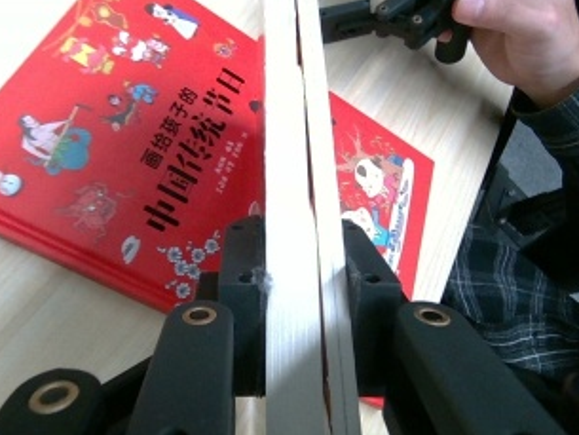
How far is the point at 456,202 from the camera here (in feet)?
1.06

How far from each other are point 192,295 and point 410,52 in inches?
11.03

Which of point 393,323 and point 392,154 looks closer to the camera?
point 393,323

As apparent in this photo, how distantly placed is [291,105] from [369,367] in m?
0.08

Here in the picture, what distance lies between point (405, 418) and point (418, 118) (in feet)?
0.97

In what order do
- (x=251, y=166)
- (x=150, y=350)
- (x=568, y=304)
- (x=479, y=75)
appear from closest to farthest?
(x=150, y=350) < (x=251, y=166) < (x=479, y=75) < (x=568, y=304)

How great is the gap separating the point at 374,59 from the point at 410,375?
30.6 centimetres

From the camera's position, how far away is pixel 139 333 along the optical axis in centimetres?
18.3

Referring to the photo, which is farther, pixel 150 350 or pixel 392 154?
pixel 392 154

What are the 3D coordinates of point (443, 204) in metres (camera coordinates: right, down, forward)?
(0.112, -0.010, 0.313)

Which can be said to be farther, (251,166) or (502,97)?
(502,97)

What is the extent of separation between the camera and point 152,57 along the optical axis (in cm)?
22.0

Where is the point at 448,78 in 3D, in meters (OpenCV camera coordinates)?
(0.137, -0.120, 0.369)

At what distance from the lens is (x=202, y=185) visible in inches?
8.29

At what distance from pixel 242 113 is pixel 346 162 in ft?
0.24

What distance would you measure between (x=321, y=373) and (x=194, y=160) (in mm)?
160

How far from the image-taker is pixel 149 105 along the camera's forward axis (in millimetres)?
210

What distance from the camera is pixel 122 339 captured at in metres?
0.18

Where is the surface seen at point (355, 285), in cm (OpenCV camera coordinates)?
(1.3, 1.3, 8.1)

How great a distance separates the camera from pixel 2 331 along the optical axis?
157 mm

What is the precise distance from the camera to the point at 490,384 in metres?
0.06

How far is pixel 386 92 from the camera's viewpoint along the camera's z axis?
0.32 meters

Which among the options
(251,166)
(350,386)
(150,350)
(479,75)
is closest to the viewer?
(350,386)
